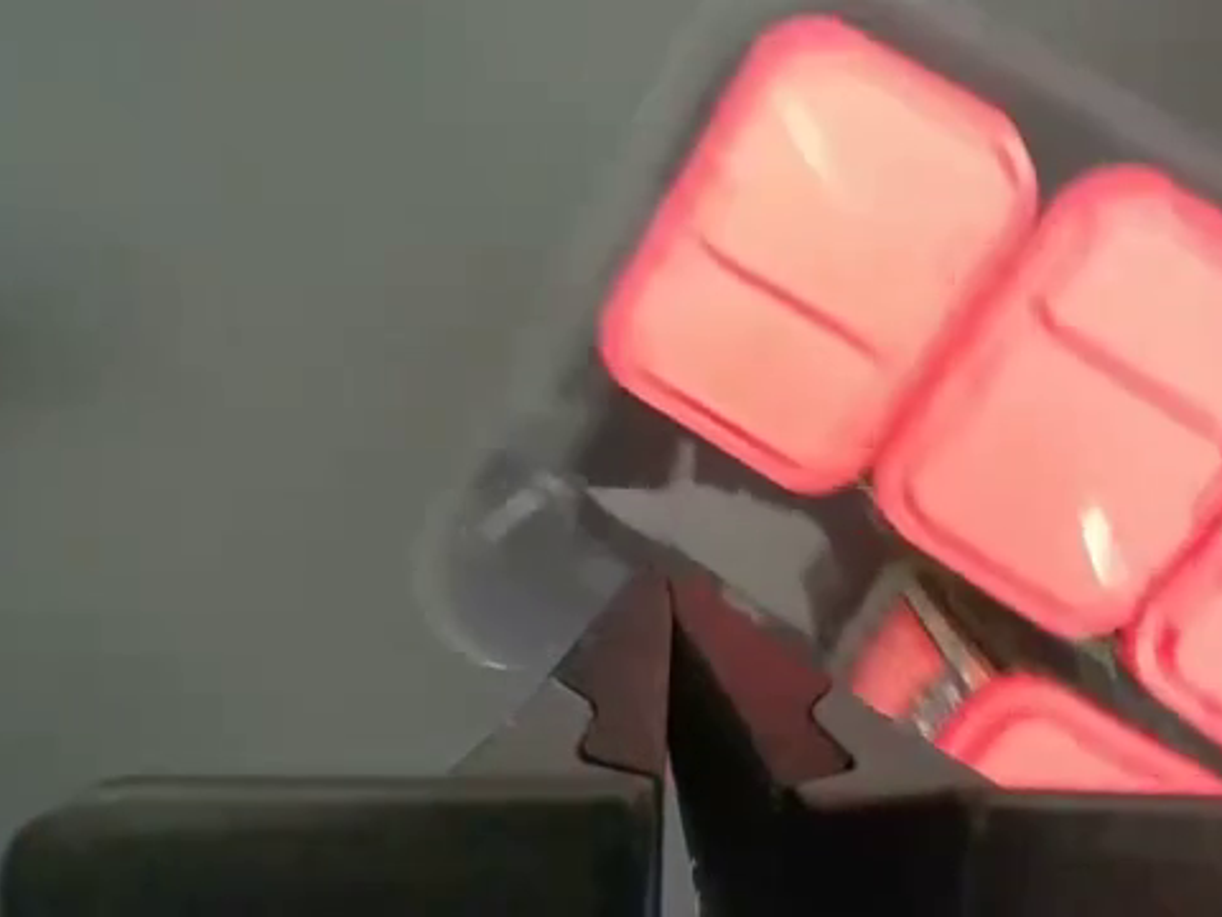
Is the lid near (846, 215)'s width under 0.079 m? yes
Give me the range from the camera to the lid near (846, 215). 0.131 m
